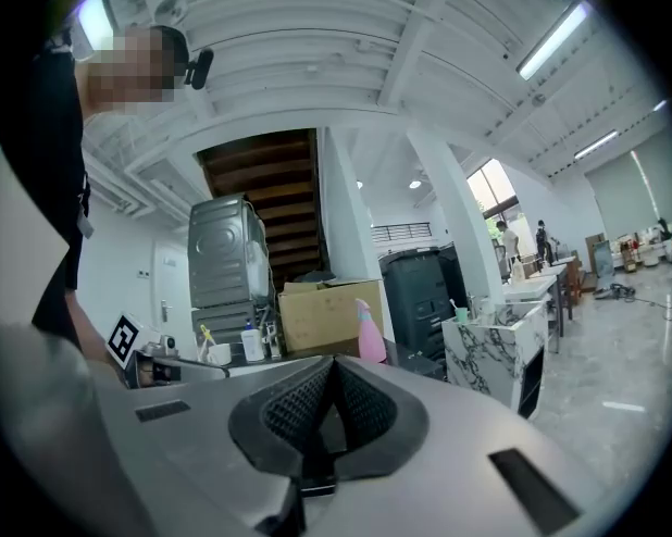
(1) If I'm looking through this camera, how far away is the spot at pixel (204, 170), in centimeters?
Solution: About 135 cm.
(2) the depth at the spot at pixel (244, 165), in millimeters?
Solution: Its depth is about 1547 mm.
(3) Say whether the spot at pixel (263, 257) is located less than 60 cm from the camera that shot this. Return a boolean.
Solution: false
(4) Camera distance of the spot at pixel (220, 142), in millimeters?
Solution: It's roughly 1140 mm from the lens.
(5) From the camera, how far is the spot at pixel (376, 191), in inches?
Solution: I'd estimate 209 in.
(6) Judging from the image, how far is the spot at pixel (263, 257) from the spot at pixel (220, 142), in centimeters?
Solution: That's roughly 120 cm.
